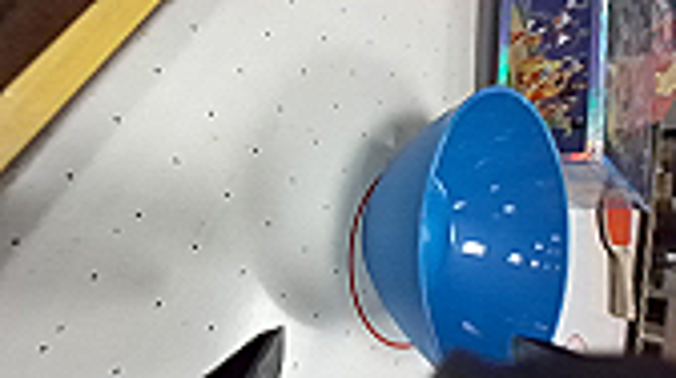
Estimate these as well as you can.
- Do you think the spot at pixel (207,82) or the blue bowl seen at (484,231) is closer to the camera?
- the spot at pixel (207,82)
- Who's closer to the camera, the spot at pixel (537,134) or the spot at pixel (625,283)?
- the spot at pixel (537,134)
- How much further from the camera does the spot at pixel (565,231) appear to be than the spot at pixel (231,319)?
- 79 mm
